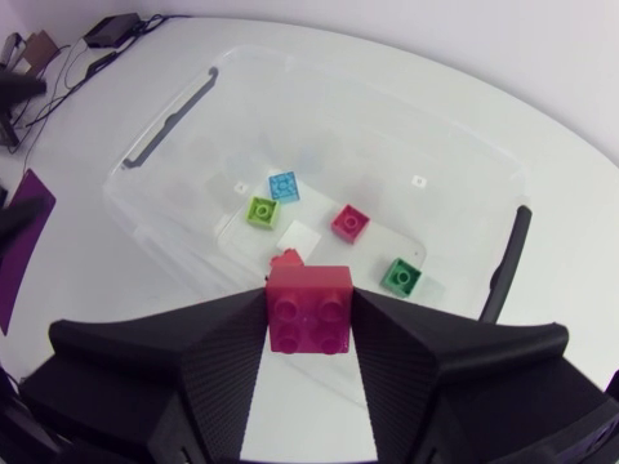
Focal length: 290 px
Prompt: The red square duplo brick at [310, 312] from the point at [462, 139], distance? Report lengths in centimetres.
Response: 16.3 cm.

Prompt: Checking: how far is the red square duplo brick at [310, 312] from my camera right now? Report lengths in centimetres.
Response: 9.9 cm.

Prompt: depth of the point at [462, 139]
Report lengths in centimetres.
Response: 18.0 cm.

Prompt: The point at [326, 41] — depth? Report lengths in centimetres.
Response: 47.2 cm.

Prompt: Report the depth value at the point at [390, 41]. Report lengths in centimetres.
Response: 45.9 cm.

